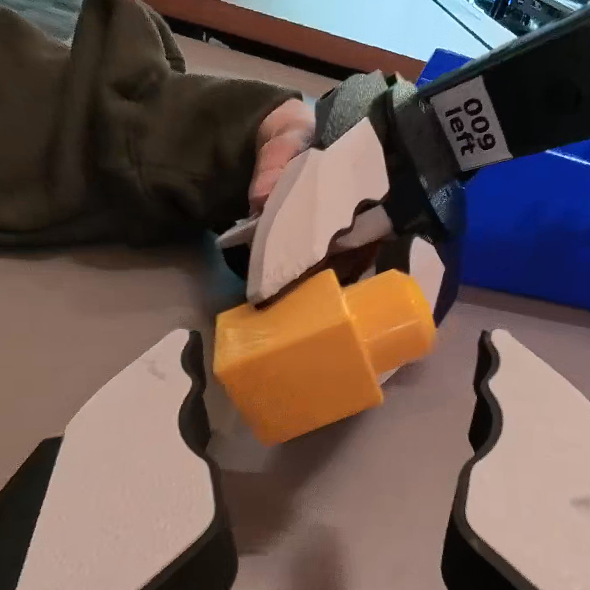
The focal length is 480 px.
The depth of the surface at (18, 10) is 300.9cm.
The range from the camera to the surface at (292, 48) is 67.0cm.
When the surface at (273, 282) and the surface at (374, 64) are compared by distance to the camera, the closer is the surface at (273, 282).
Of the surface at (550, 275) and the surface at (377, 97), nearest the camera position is the surface at (377, 97).
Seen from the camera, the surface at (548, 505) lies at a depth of 6.8cm.
